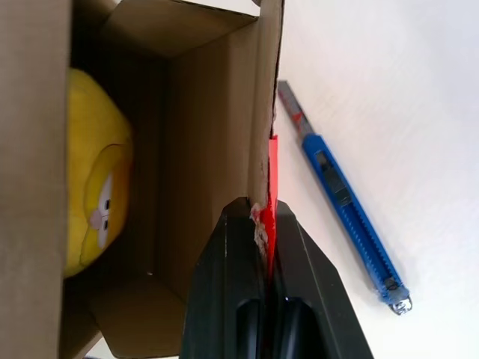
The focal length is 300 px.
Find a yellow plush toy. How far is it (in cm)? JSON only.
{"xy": [93, 176], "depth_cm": 10.1}
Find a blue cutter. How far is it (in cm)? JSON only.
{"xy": [343, 207], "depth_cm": 17.8}
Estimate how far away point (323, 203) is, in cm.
19.6
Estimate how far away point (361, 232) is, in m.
0.176
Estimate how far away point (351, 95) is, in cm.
19.6
